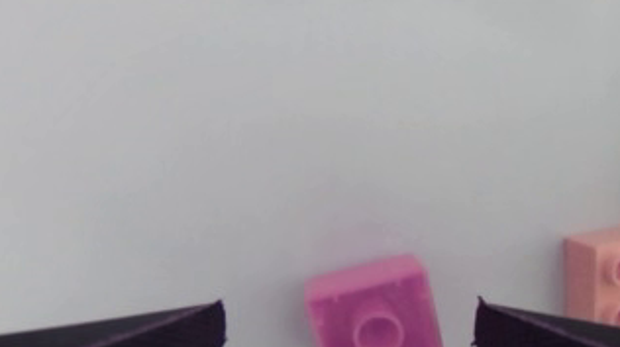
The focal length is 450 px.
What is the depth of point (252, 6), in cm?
12.3
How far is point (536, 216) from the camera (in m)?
0.133
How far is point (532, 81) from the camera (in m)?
0.129
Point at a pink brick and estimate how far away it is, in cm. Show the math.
Pixel: (369, 300)
Edge pixels: (316, 341), (434, 311)
Size in pixels = √((434 - 316)² + (341 - 311)²) = 122 px
True size ≈ 3.2 cm
Distance = focal length · true size / size in pixels = 450 · 3.2 / 122 = 11.8 cm
